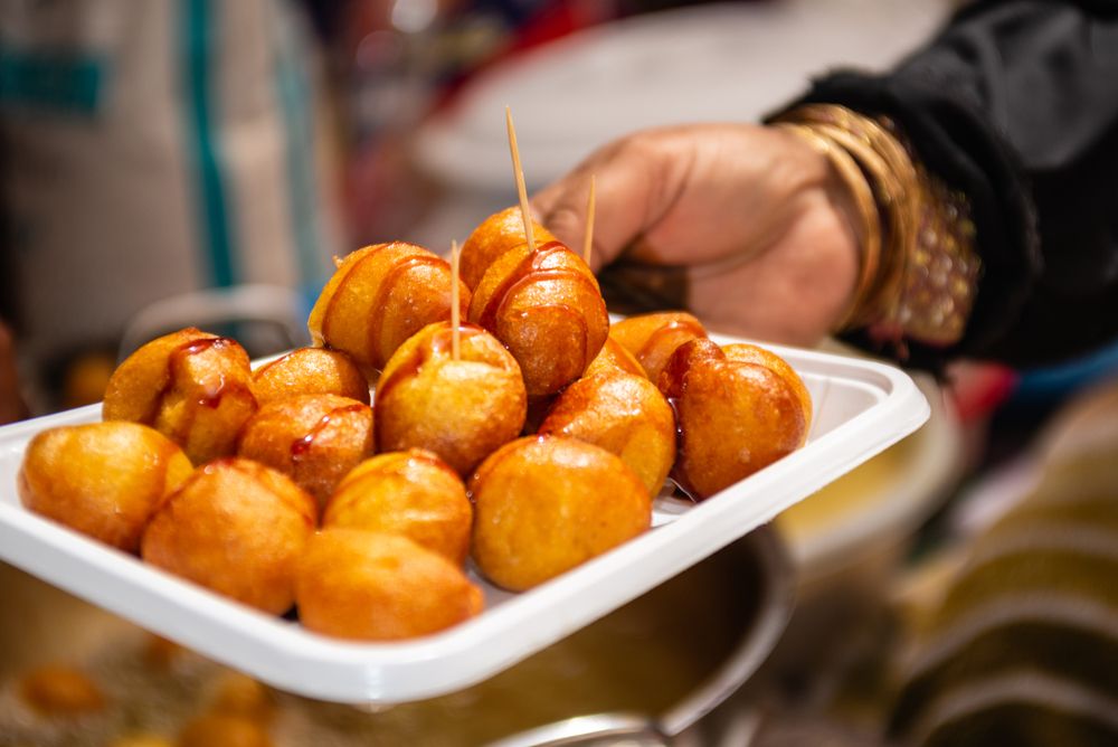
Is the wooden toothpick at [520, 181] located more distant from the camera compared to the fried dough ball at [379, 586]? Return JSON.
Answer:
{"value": true}
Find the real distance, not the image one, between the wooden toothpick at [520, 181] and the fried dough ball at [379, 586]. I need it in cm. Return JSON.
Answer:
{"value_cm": 10.9}
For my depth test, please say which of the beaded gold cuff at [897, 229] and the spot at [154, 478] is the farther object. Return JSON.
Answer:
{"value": "beaded gold cuff at [897, 229]"}
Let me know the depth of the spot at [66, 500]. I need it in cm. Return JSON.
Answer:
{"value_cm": 36.3}
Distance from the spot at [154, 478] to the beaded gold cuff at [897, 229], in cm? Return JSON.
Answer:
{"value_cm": 26.7}
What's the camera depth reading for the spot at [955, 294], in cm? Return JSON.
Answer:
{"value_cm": 56.1}
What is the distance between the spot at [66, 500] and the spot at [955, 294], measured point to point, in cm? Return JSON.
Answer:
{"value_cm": 31.0}
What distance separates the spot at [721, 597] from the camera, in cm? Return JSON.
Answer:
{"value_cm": 51.4}
